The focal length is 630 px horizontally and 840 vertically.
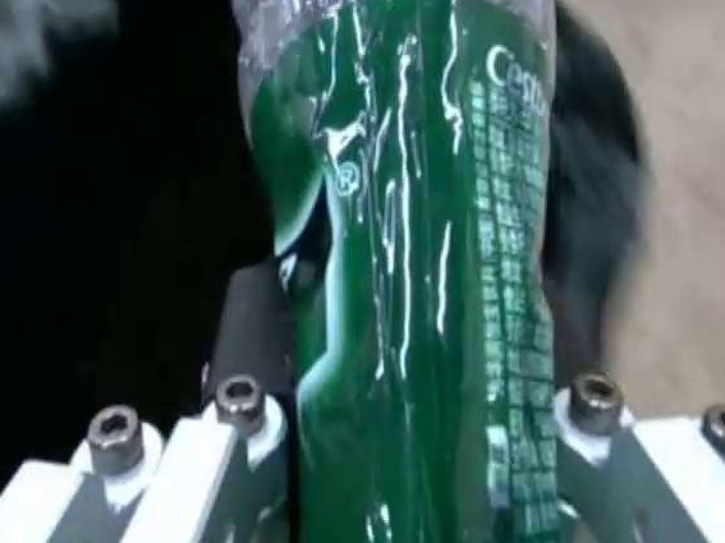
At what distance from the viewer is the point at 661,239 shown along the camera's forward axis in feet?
2.103

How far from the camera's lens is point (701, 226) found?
648 millimetres

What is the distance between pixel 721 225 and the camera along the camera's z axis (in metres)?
0.648

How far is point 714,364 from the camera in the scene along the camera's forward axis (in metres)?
0.560

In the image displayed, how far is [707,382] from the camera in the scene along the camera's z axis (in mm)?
550

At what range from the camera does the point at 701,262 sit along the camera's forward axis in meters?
0.624

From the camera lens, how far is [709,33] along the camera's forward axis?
2.712 ft

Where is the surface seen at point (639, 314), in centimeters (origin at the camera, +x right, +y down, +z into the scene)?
(25.6, 3.0, 59.2)

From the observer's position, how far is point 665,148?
2.347 feet

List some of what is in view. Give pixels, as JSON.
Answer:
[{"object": "bottle", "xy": [405, 257]}]

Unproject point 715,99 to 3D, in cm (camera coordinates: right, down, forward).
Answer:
(41.4, -15.2, 75.4)
